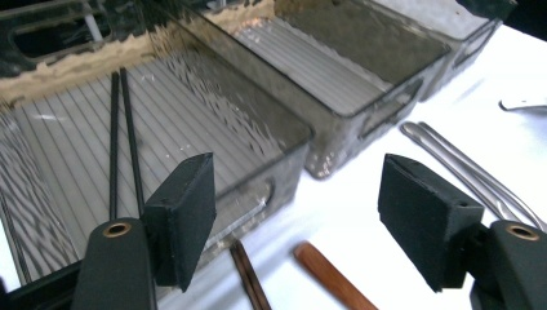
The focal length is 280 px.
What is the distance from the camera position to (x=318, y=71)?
0.335m

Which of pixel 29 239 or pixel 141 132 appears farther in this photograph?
pixel 141 132

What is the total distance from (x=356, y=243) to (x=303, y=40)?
276 millimetres

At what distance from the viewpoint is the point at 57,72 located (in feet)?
0.922

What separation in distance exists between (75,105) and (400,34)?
1.084 feet

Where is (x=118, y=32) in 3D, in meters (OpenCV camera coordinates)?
(-0.166, -0.130, 0.297)

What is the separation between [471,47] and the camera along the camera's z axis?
315 millimetres

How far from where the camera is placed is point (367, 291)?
0.190 m

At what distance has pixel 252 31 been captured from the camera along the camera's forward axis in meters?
0.383

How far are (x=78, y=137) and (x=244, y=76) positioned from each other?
0.168 m

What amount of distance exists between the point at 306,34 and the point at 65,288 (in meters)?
0.384

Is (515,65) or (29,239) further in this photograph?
(515,65)

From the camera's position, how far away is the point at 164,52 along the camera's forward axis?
11.96 inches

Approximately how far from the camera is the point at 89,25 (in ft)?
0.903

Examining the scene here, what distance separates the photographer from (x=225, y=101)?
0.808 ft

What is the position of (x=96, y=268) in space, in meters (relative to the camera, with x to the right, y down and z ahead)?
(-0.035, 0.022, 0.054)

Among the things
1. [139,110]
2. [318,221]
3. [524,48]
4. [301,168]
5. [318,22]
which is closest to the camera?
[301,168]

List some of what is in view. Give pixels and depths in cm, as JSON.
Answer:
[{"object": "spoon", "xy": [328, 278], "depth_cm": 18.9}, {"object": "loose chopsticks", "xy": [248, 278], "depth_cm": 18.9}]
